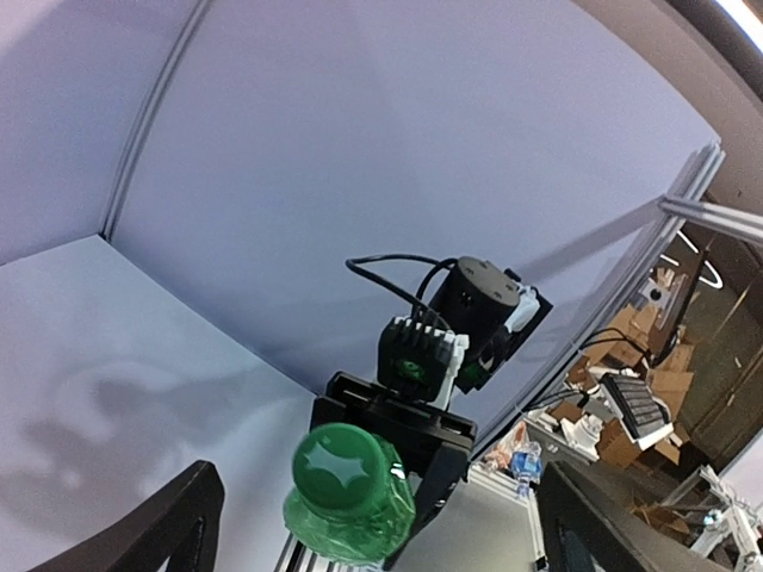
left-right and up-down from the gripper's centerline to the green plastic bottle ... 9mm left, 18mm down
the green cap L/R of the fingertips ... left
